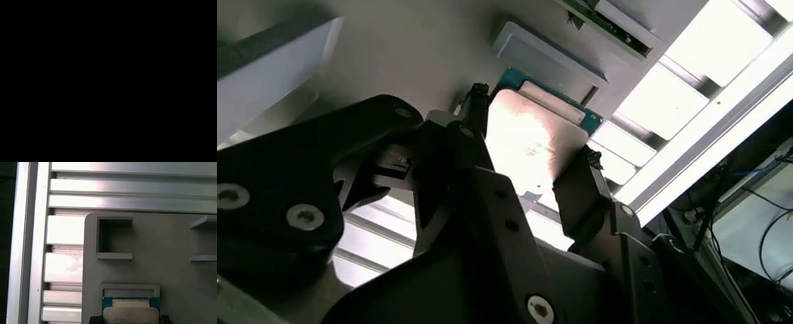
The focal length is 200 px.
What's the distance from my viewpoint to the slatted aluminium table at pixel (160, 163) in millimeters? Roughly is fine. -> 214
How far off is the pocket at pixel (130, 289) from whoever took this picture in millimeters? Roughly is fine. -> 190
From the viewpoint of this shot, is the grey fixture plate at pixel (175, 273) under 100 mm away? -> nope
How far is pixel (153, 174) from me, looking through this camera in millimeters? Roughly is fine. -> 214
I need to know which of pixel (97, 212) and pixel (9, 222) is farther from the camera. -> pixel (9, 222)
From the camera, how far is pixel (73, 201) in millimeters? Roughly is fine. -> 217
